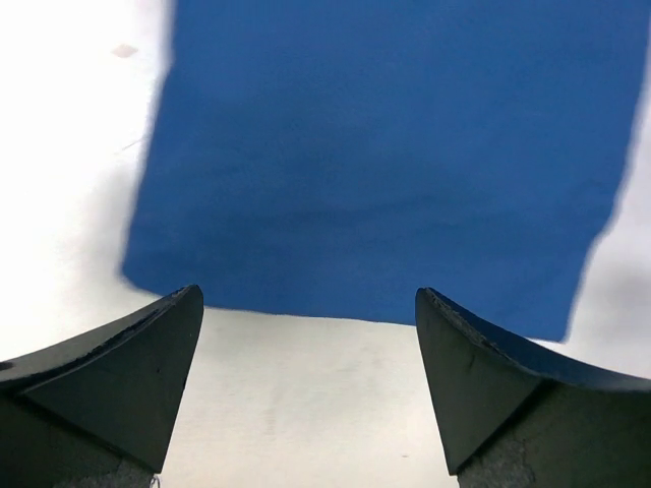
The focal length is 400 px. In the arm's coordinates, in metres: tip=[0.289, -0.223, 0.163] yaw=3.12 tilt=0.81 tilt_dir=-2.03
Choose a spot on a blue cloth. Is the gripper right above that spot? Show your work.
Blue cloth: pixel (356, 153)
Where the gripper would land: (240, 244)
Error right in the image ≈ 0.076 m
Error up in the image ≈ 0.060 m
Image right, in the arm's axes = (cos(yaw), sin(yaw)) = (cos(3.12), sin(3.12)) = (-1.000, 0.022)
Image up, in the arm's axes = (-sin(yaw), cos(yaw)) = (-0.022, -1.000)
Move = error right * image right + error up * image up = 0.076 * (-1.000, 0.022) + 0.060 * (-0.022, -1.000) = (-0.077, -0.058) m
New position = tip + move = (0.289, -0.223) + (-0.077, -0.058) = (0.212, -0.281) m
Distance to move = sqrt((-0.077)^2 + (-0.058)^2) = 0.096 m
Lined up (within 0.02 m)? 0.096 >= 0.02, so no
